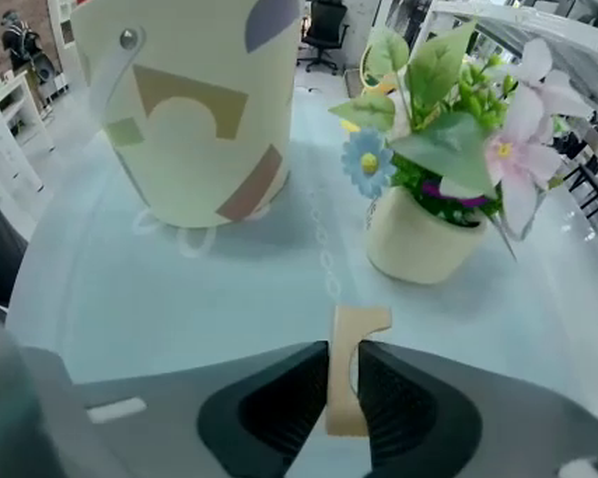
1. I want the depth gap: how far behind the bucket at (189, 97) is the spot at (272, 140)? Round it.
6 cm
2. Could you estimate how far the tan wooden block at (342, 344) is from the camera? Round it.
10 cm
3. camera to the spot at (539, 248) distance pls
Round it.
21 cm
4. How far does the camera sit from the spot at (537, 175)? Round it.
6 cm
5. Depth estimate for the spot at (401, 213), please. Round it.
14 cm
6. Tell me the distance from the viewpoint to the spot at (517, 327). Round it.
15 cm
